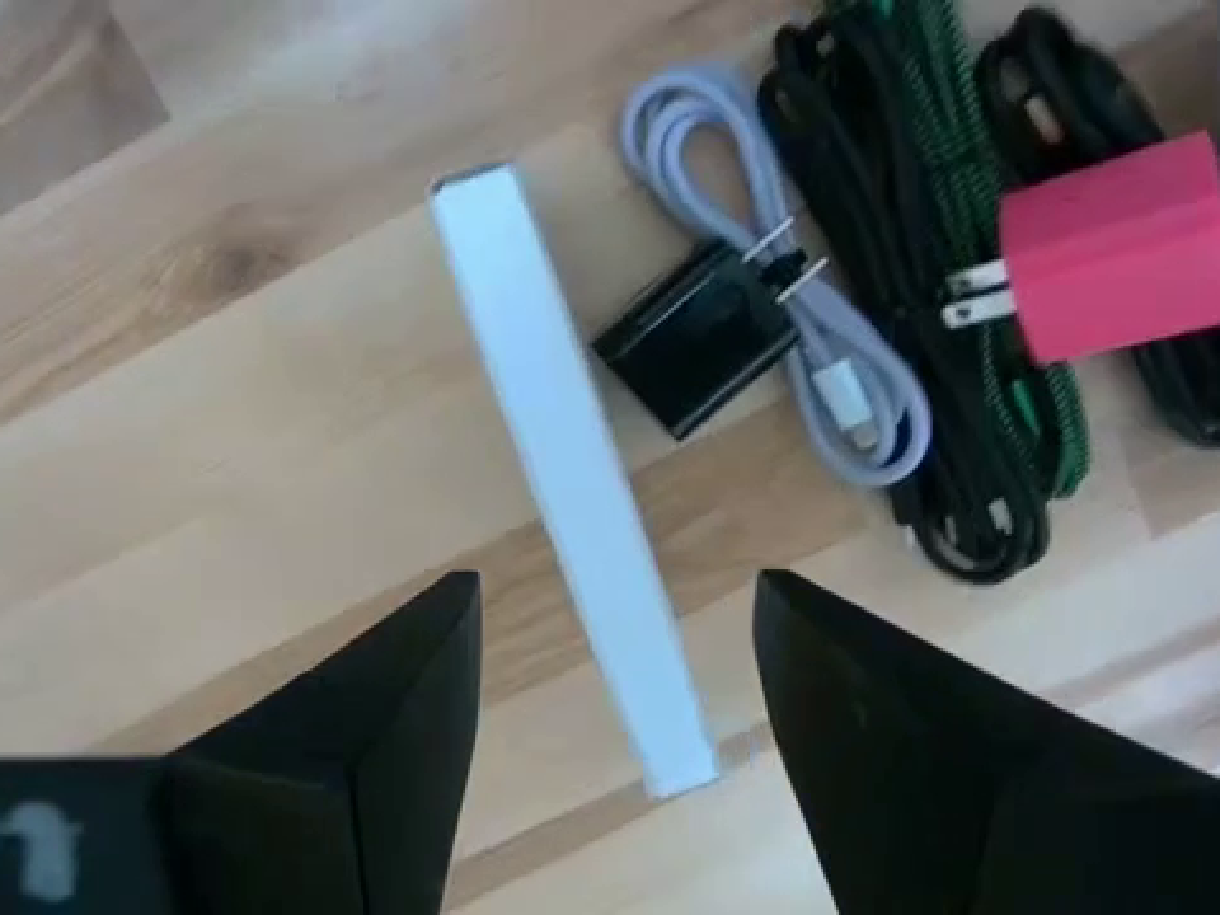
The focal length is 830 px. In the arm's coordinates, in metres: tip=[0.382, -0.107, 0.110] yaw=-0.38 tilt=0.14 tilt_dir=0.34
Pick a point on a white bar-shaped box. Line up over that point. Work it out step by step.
White bar-shaped box: at (560, 458)
Where the gripper would land: (591, 531)
Gap right in the picture: about -0.005 m
Gap up in the picture: about 0.012 m
Picture right, in the arm's axes = (cos(yaw), sin(yaw)) = (cos(-0.38), sin(-0.38)) = (0.929, -0.371)
Picture up, in the arm's axes = (-sin(yaw), cos(yaw)) = (0.371, 0.929)
Move = gap right * picture right + gap up * picture up = -0.005 * (0.929, -0.371) + 0.012 * (0.371, 0.929) = (0.000, 0.013) m
Goal = tip + move = (0.382, -0.107) + (0.000, 0.013) = (0.382, -0.094) m
Length of the move = sqrt(0.000^2 + 0.013^2) = 0.013 m
Lined up already (within 0.02 m)? 0.013 < 0.02, so yes
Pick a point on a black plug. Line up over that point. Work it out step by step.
Black plug: at (687, 344)
Where the gripper would land: (591, 531)
Gap right in the picture: about 0.030 m
Gap up in the picture: about 0.026 m
Picture right, in the arm's axes = (cos(yaw), sin(yaw)) = (cos(-0.38), sin(-0.38)) = (0.929, -0.371)
Picture up, in the arm's axes = (-sin(yaw), cos(yaw)) = (0.371, 0.929)
Move = gap right * picture right + gap up * picture up = 0.030 * (0.929, -0.371) + 0.026 * (0.371, 0.929) = (0.038, 0.013) m
Goal = tip + move = (0.382, -0.107) + (0.038, 0.013) = (0.420, -0.094) m
Length of the move = sqrt(0.038^2 + 0.013^2) = 0.040 m
Lined up already (within 0.02 m)? 0.040 >= 0.02, so no
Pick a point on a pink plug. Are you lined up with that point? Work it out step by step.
Pink plug: at (1119, 242)
Where the gripper would land: (591, 531)
Gap right in the picture: about 0.111 m
Gap up in the picture: about 0.048 m
Picture right, in the arm's axes = (cos(yaw), sin(yaw)) = (cos(-0.38), sin(-0.38)) = (0.929, -0.371)
Picture up, in the arm's axes = (-sin(yaw), cos(yaw)) = (0.371, 0.929)
Move = gap right * picture right + gap up * picture up = 0.111 * (0.929, -0.371) + 0.048 * (0.371, 0.929) = (0.121, 0.003) m
Goal = tip + move = (0.382, -0.107) + (0.121, 0.003) = (0.503, -0.104) m
Length of the move = sqrt(0.121^2 + 0.003^2) = 0.121 m
Lined up (within 0.02 m)? 0.121 >= 0.02, so no
